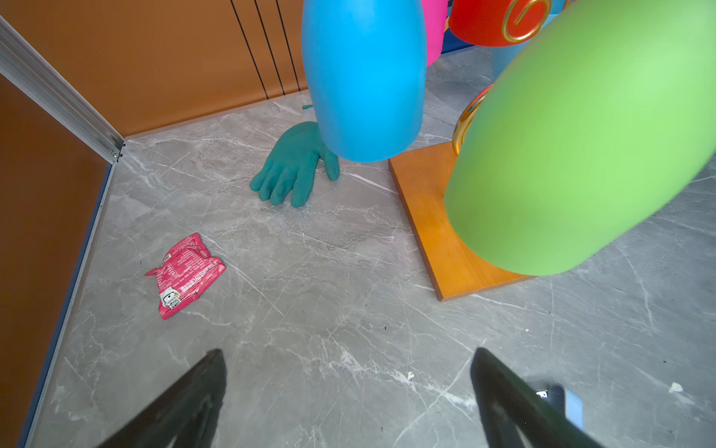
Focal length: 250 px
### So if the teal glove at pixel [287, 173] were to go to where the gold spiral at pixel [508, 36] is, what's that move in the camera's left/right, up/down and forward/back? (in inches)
8.1 to the right / 1.9 up / 8.8 back

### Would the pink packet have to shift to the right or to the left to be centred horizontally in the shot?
right

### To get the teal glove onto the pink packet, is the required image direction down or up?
down

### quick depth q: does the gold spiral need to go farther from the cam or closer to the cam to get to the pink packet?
farther

